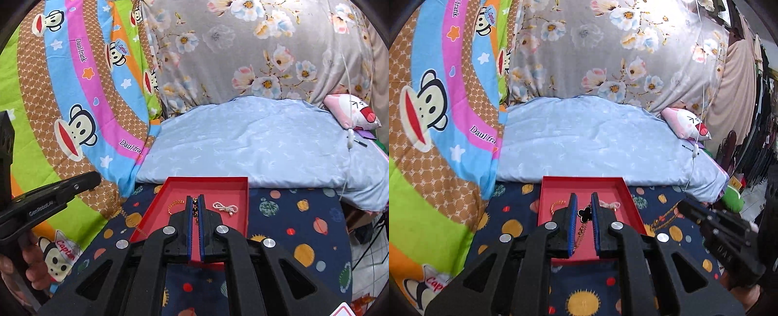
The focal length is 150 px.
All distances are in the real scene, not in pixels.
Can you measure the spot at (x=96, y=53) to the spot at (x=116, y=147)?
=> A string stretched from the spot at (x=96, y=53) to the spot at (x=116, y=147) would measure 21 inches.
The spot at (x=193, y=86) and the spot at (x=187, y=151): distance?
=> A string stretched from the spot at (x=193, y=86) to the spot at (x=187, y=151) would measure 27 inches.
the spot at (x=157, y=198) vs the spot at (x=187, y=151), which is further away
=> In terms of distance to the camera, between the spot at (x=157, y=198) and the spot at (x=187, y=151) the larger belongs to the spot at (x=187, y=151).
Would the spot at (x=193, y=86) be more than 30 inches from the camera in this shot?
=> yes
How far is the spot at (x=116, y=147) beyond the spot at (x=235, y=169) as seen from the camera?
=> From the viewpoint, the spot at (x=116, y=147) is farther than the spot at (x=235, y=169) by approximately 6 inches.
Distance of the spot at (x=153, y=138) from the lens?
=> The spot at (x=153, y=138) has a depth from the camera of 29 inches.
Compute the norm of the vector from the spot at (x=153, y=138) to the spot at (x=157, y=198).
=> Taking depth into account, the spot at (x=153, y=138) and the spot at (x=157, y=198) are 17 inches apart.
